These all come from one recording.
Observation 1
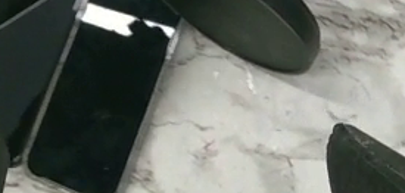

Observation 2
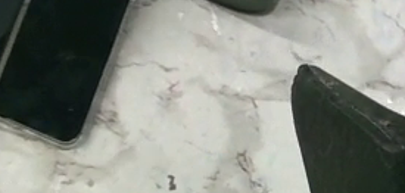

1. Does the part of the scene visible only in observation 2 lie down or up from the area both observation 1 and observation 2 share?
down
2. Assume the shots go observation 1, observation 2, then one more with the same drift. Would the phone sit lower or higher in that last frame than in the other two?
higher
